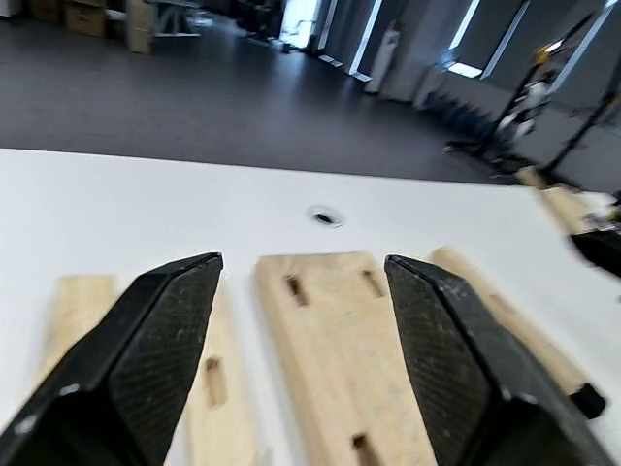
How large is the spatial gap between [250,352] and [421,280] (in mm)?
192

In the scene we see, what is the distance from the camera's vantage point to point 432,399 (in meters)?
0.067

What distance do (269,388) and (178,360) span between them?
164 millimetres

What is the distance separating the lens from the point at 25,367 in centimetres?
18.2

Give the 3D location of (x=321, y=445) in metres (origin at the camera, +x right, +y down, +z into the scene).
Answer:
(0.006, 0.116, 0.174)

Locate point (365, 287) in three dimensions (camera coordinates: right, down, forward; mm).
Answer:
(55, 40, 296)

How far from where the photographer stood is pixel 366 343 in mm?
240

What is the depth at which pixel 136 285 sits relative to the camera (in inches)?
2.69

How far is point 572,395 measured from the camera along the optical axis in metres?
0.279

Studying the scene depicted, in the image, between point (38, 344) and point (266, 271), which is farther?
point (266, 271)

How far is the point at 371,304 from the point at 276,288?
9.2cm

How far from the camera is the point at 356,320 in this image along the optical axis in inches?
10.10

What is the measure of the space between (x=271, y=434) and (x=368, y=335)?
0.104 meters

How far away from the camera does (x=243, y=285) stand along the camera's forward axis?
0.936ft

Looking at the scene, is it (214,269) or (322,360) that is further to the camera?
(322,360)

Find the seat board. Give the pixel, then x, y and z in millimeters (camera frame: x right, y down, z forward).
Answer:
[330,319], at (16, 61, 248)

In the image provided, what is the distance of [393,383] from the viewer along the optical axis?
218 mm

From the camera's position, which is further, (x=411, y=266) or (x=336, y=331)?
(x=336, y=331)
